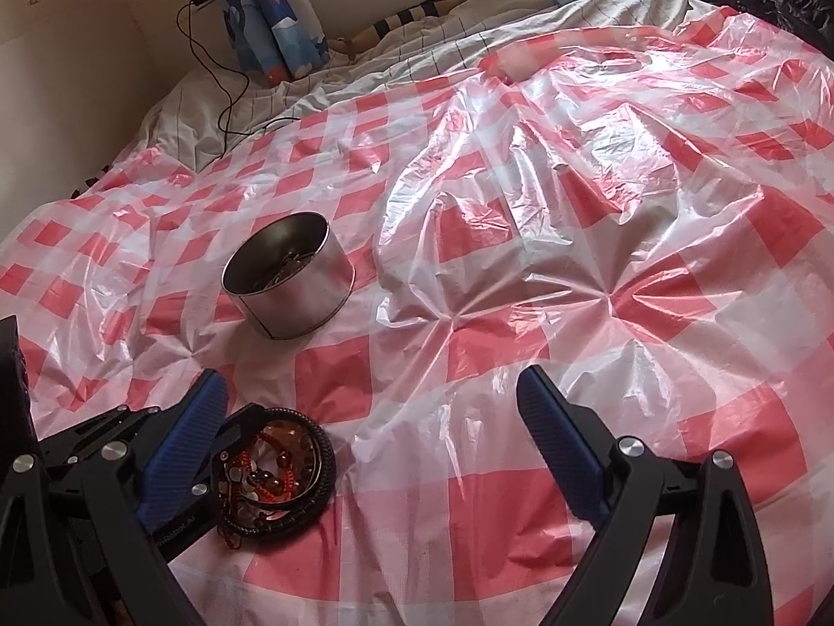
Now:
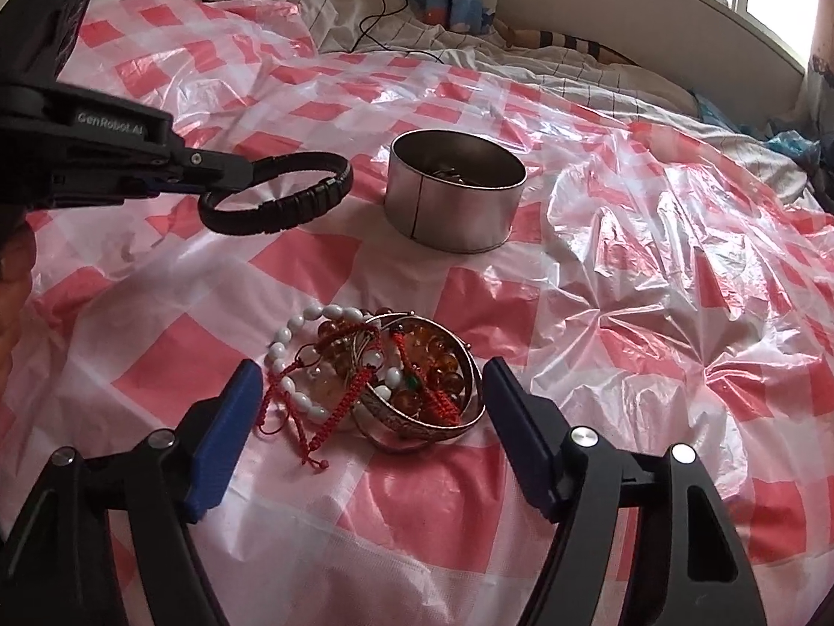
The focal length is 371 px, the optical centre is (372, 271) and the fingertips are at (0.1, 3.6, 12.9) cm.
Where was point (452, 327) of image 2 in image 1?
[307, 405]
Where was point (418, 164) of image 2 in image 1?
[262, 267]
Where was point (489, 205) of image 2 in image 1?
[308, 280]
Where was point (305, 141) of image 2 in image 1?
[189, 288]
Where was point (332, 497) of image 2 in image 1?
[238, 564]
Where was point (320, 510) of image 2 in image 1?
[234, 574]
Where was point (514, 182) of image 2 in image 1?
[317, 246]
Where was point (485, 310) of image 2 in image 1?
[327, 380]
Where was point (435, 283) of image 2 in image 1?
[287, 375]
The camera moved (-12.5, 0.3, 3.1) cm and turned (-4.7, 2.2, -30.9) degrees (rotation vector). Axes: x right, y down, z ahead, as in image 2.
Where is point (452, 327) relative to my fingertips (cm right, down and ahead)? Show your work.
Match in image 1: (307, 405)
Lens distortion: small
With the camera's turn undone = (307, 405) rotated by (4.7, -2.2, 30.9) degrees = (243, 319)
Shift in x = 243 − 452 = -209 px
Pixels from centre = 243 − 372 = -129 px
Depth = (focal length × move right − pixels from centre × move ahead) / shift = (371 × (-12.5) − (-129) × 3.1) / (-209) = (-4637.5 − (-399.9)) / (-209) = -4237.6 / (-209) = 20.3 cm
Right of the camera = (x − centre x) × depth / focal length = (452 − 372) × 20.3 / 371 = 4.4 cm
Down from the camera = (y − centre y) × depth / focal length = (327 − 271) × 20.3 / 371 = 3.1 cm
Offset = (right, down, depth) − fingertips = (4.4, 3.1, 20.3) − (0.1, 3.6, 12.9) = (4.3, -0.5, 7.4) cm
Between the fingers? no
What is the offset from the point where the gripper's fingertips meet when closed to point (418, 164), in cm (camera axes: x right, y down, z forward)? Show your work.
Match in image 1: (262, 267)
Lens distortion: small
With the camera's turn undone = (262, 267) rotated by (4.7, -2.2, 30.9) degrees = (272, 177)
Shift in x = 272 − 418 = -146 px
Pixels from centre = 272 − 372 = -100 px
Depth = (focal length × move right − pixels from centre × move ahead) / shift = (371 × (-12.5) − (-100) × 3.1) / (-146) = (-4637.5 − (-310)) / (-146) = -4327.5 / (-146) = 29.6 cm
Right of the camera ≈ 3.8 cm
Down from the camera ≈ -8.9 cm
Offset = (right, down, depth) − fingertips = (3.8, -8.9, 29.6) − (0.1, 3.6, 12.9) = (3.7, -12.5, 16.7) cm
Between the fingers? no
